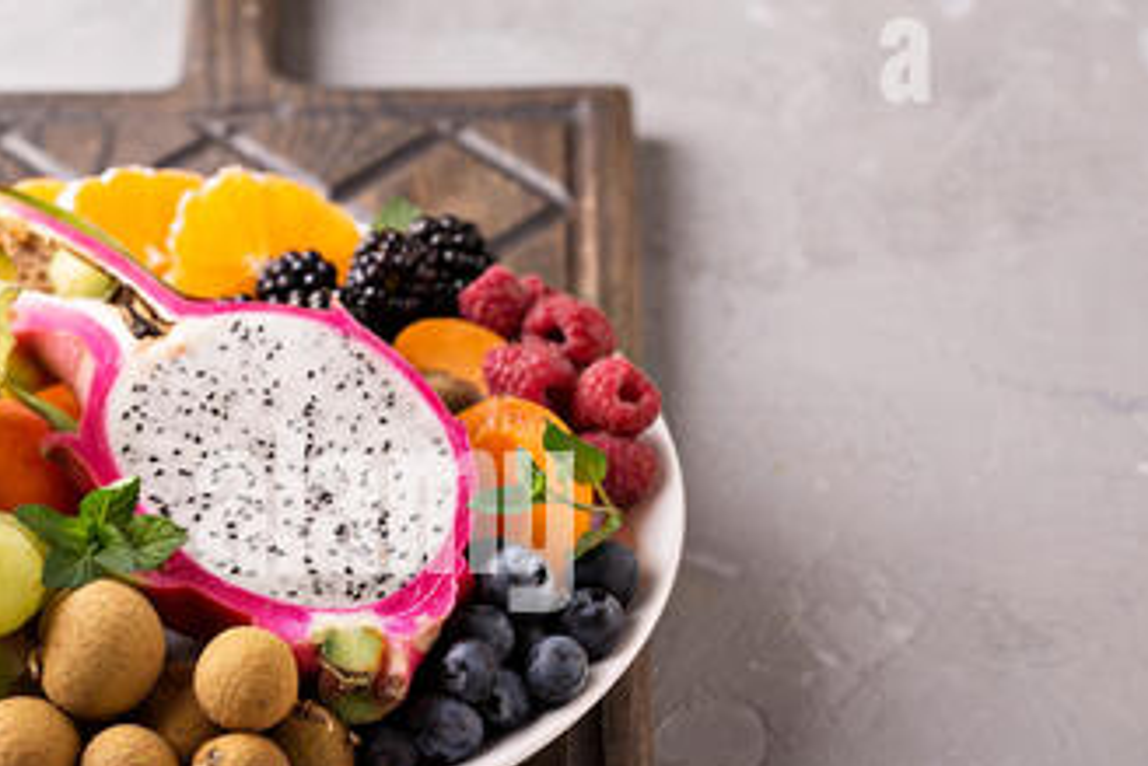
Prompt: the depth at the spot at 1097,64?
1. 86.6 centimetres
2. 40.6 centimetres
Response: 1.

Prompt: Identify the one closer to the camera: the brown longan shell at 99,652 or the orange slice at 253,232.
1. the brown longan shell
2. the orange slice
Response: 1.

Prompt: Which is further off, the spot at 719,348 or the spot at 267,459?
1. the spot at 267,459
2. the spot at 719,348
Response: 2.

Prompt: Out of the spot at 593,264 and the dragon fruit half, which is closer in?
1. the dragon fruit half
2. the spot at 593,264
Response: 1.

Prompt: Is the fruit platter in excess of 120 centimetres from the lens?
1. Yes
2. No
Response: 2.

